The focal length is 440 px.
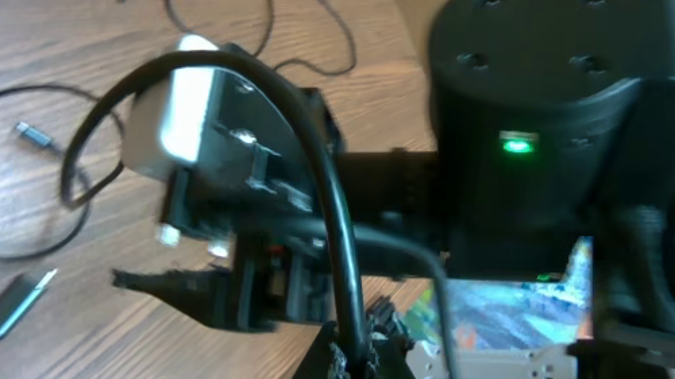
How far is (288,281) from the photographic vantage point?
0.172 metres

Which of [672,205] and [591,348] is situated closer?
[672,205]

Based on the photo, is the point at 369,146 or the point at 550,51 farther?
the point at 369,146

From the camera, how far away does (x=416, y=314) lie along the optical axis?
795 mm

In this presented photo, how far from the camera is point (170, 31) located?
56.2 centimetres

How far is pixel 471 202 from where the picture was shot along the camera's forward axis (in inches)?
5.66

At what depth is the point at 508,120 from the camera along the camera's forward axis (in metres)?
0.107

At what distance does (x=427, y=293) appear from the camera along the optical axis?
32.99 inches

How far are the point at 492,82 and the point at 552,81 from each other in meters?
0.014

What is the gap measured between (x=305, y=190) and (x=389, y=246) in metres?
0.040

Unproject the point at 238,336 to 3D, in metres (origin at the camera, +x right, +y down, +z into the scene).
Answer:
(-0.122, 0.182, 0.548)

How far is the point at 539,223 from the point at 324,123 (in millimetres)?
109

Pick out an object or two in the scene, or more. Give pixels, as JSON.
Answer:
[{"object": "cable", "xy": [328, 174]}]

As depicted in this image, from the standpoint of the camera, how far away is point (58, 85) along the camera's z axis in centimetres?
46.2

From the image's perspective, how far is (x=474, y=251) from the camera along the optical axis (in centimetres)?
16.8

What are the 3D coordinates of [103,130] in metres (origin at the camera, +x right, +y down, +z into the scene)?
(-0.251, -0.064, 0.483)

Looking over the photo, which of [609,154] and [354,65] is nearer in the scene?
[609,154]

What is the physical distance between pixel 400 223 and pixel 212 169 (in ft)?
0.252
